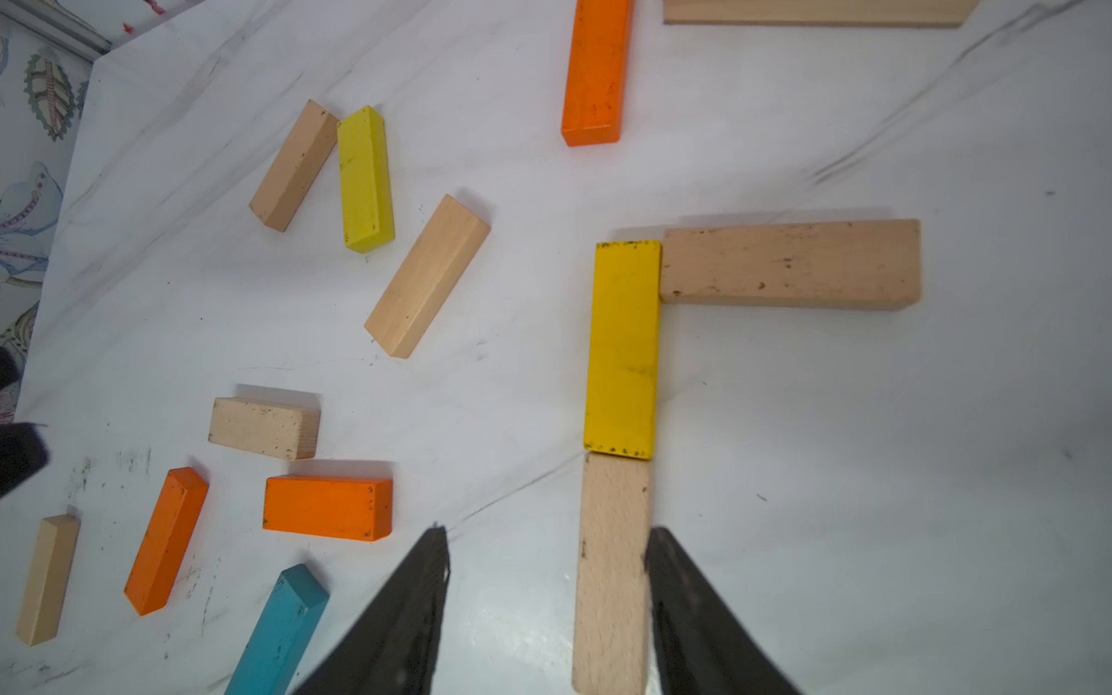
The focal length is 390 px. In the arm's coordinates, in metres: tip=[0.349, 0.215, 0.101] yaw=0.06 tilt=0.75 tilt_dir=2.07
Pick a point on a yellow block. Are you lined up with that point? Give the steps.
Yellow block: at (619, 428)
Spot straight below the gripper: (611, 498)
Offset right in the image ≈ 0.006 m
Offset up in the image ≈ 0.027 m
Image right, in the arm's axes = (cos(yaw), sin(yaw)) = (cos(0.06), sin(0.06)) = (0.998, 0.060)
Image up, in the arm's axes = (-sin(yaw), cos(yaw)) = (-0.060, 0.998)
Move = offset right · image right + offset up · image up = 0.006 · (0.998, 0.060) + 0.027 · (-0.060, 0.998) = (0.004, 0.027) m
Goal = tip + move = (0.349, 0.215) + (0.004, 0.027) = (0.353, 0.242) m
Length of the move = √(0.004² + 0.027²) = 0.027 m
Lined up (within 0.02 m)? 0.027 ≥ 0.02, so no
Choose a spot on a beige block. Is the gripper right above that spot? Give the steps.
Beige block: at (252, 425)
Spot straight below the gripper: (611, 498)
Offset right in the image ≈ -0.234 m
Offset up in the image ≈ 0.025 m
Image right, in the arm's axes = (cos(yaw), sin(yaw)) = (cos(0.06), sin(0.06)) = (0.998, 0.060)
Image up, in the arm's axes = (-sin(yaw), cos(yaw)) = (-0.060, 0.998)
Move = offset right · image right + offset up · image up = -0.234 · (0.998, 0.060) + 0.025 · (-0.060, 0.998) = (-0.235, 0.011) m
Goal = tip + move = (0.349, 0.215) + (-0.235, 0.011) = (0.114, 0.226) m
Length of the move = √((-0.235)² + 0.011²) = 0.235 m
Lined up (within 0.02 m)? 0.235 ≥ 0.02, so no
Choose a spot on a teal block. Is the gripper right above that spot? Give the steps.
Teal block: at (283, 628)
Spot straight below the gripper: (611, 498)
Offset right in the image ≈ -0.187 m
Offset up in the image ≈ -0.078 m
Image right, in the arm's axes = (cos(yaw), sin(yaw)) = (cos(0.06), sin(0.06)) = (0.998, 0.060)
Image up, in the arm's axes = (-sin(yaw), cos(yaw)) = (-0.060, 0.998)
Move = offset right · image right + offset up · image up = -0.187 · (0.998, 0.060) + (-0.078) · (-0.060, 0.998) = (-0.182, -0.089) m
Goal = tip + move = (0.349, 0.215) + (-0.182, -0.089) = (0.167, 0.126) m
Length of the move = √((-0.182)² + (-0.089)²) = 0.203 m
Lined up (within 0.02 m)? 0.203 ≥ 0.02, so no
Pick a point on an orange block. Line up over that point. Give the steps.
Orange block: at (179, 503)
Spot straight below the gripper: (611, 498)
Offset right in the image ≈ -0.302 m
Offset up in the image ≈ -0.025 m
Image right, in the arm's axes = (cos(yaw), sin(yaw)) = (cos(0.06), sin(0.06)) = (0.998, 0.060)
Image up, in the arm's axes = (-sin(yaw), cos(yaw)) = (-0.060, 0.998)
Move = offset right · image right + offset up · image up = -0.302 · (0.998, 0.060) + (-0.025) · (-0.060, 0.998) = (-0.300, -0.043) m
Goal = tip + move = (0.349, 0.215) + (-0.300, -0.043) = (0.049, 0.172) m
Length of the move = √((-0.300)² + (-0.043)²) = 0.303 m
Lined up before the move (within 0.02 m)? 0.303 ≥ 0.02, so no
